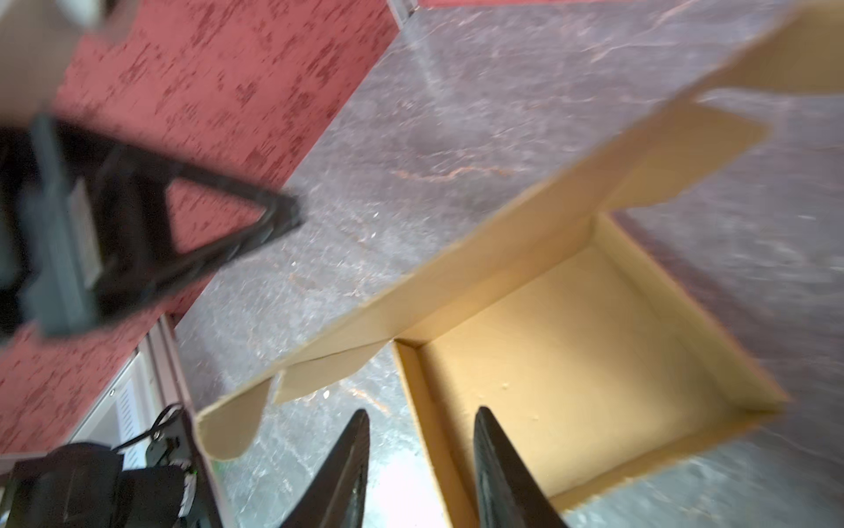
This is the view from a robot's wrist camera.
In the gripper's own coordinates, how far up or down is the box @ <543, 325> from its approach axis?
down 77 millimetres

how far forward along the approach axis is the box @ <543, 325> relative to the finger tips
roughly 139 millimetres

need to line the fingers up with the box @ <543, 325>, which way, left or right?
right

